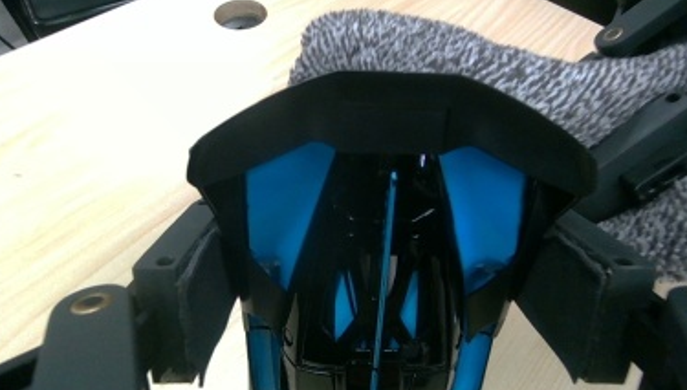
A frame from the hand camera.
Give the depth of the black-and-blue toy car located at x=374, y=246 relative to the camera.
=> roughly 8.1 centimeters
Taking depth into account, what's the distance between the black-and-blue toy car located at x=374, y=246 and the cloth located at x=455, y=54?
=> roughly 6.1 centimeters
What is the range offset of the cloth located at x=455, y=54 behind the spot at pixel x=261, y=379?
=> roughly 2.5 centimeters
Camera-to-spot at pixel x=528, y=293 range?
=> roughly 8.0 centimeters
